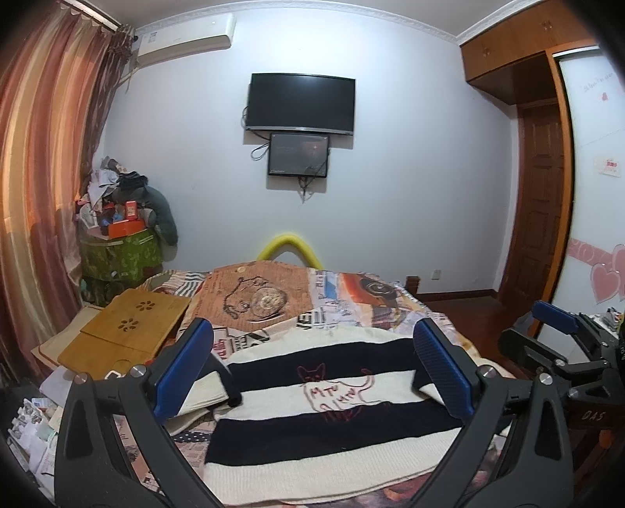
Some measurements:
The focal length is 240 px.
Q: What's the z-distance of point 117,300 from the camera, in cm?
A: 70.9
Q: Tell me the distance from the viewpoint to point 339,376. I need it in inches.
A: 17.1
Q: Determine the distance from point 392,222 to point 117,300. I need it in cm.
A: 178.8
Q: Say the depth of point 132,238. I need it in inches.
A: 48.3
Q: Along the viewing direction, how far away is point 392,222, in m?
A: 1.756
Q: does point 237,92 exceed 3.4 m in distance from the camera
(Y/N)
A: N
